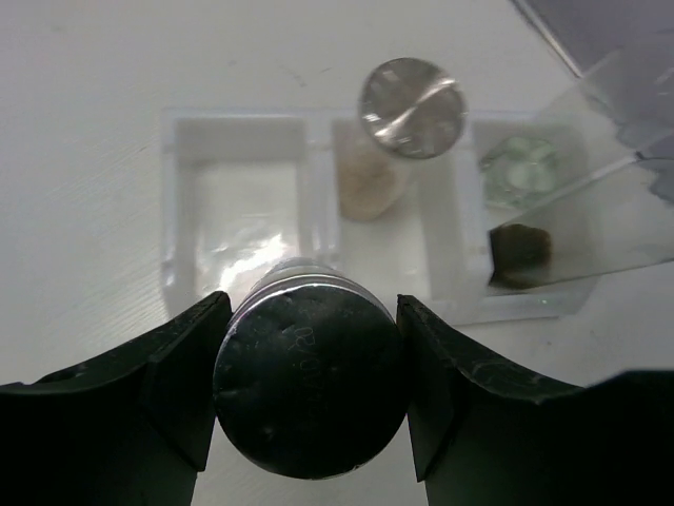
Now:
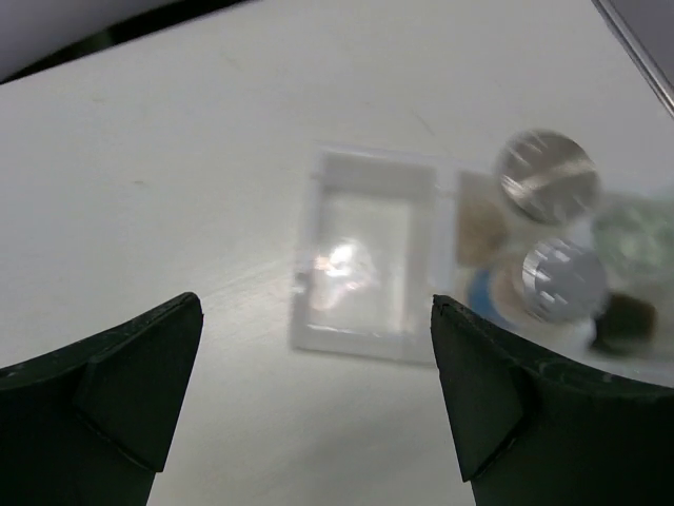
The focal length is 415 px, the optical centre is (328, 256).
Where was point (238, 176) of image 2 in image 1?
[87, 163]
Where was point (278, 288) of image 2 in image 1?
[155, 284]
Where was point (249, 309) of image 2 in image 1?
[125, 313]
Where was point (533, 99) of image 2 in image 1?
[406, 38]
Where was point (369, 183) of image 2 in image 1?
[239, 149]
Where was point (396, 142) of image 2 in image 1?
[266, 101]
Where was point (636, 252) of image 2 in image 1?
[526, 181]
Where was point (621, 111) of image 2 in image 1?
[494, 41]
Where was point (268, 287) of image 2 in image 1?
[144, 284]
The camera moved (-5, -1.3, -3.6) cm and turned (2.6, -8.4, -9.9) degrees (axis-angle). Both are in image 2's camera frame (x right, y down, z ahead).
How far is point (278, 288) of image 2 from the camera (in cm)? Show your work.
Same point in image 1: (155, 284)
Lens distortion: small
With the camera's turn undone = (155, 284) rotated by (-2.6, 8.4, 9.9) degrees = (219, 277)
Disparity in x = 219 - 278 = -59 px
Pixels from centre = 219 - 328 = -109 px
Depth = (focal length × move right - pixels from centre × move ahead) / disparity = (415 × (-5) - (-109) × (-3.6)) / (-59) = (-2075 - 392.4) / (-59) = -2467.4 / (-59) = 41.8 cm
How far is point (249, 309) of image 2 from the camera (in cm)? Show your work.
Same point in image 1: (125, 313)
Lens distortion: small
With the camera's turn undone = (125, 313) rotated by (-2.6, 8.4, 9.9) degrees = (187, 299)
Disparity in x = 187 - 249 = -62 px
Pixels from centre = 187 - 328 = -141 px
Depth = (focal length × move right - pixels from centre × move ahead) / disparity = (415 × (-5) - (-141) × (-3.6)) / (-62) = (-2075 - 507.6) / (-62) = -2582.6 / (-62) = 41.7 cm
